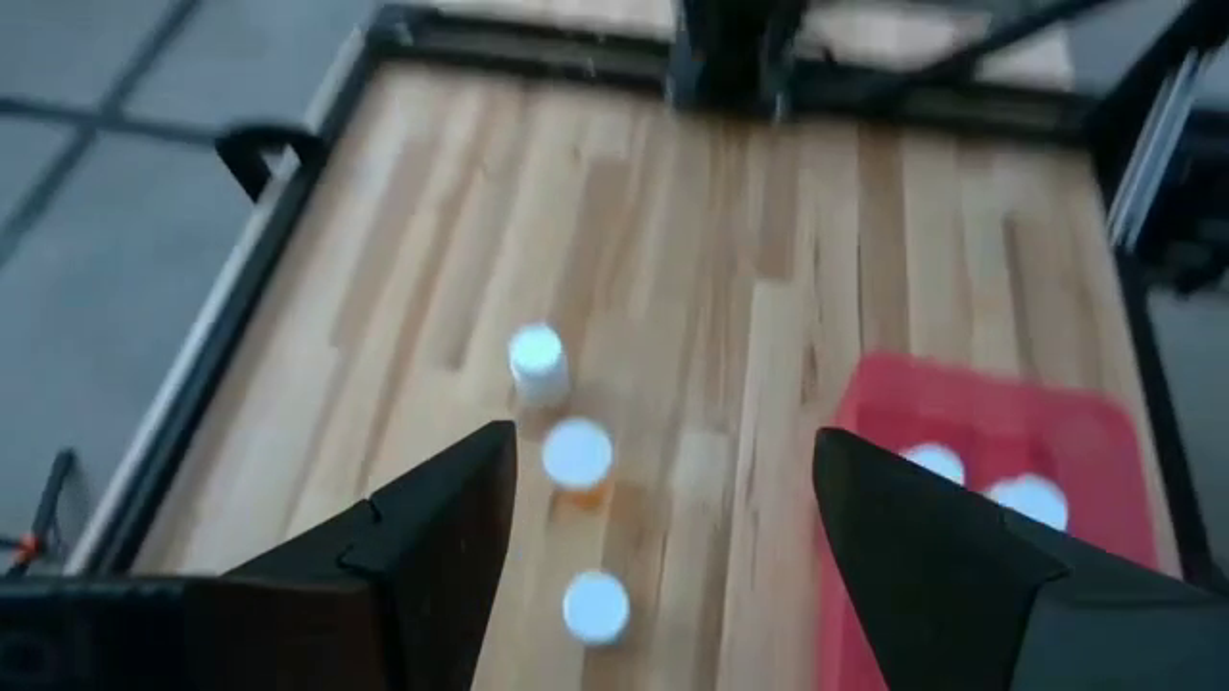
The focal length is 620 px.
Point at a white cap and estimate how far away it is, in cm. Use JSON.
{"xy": [596, 597], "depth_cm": 35.6}
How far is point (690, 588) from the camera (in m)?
0.425
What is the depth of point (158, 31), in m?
1.968
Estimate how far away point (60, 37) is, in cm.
194.2
